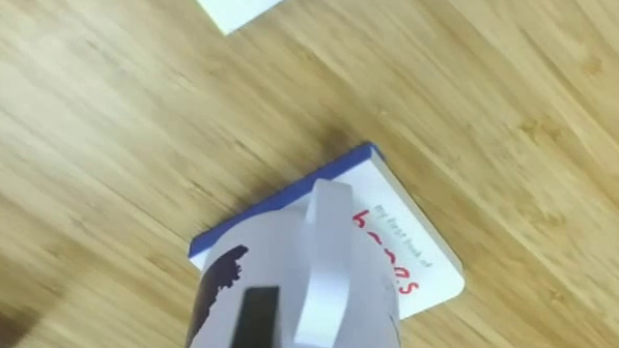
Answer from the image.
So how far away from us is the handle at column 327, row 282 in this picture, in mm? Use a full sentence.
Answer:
The handle at column 327, row 282 appears at a camera distance of 253 mm.
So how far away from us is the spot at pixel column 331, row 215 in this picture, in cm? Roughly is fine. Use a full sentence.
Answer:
The spot at pixel column 331, row 215 sits 29 cm from the camera.
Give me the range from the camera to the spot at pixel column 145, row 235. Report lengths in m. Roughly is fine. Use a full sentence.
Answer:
In camera coordinates, the spot at pixel column 145, row 235 has a depth of 0.37 m.
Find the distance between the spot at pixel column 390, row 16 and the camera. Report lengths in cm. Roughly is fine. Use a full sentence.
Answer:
The distance from the camera to the spot at pixel column 390, row 16 is 30 cm.
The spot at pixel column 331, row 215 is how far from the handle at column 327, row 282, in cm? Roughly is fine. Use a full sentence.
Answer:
The estimated distance from the spot at pixel column 331, row 215 to the handle at column 327, row 282 is 4 cm.
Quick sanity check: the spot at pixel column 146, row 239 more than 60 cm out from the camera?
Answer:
no
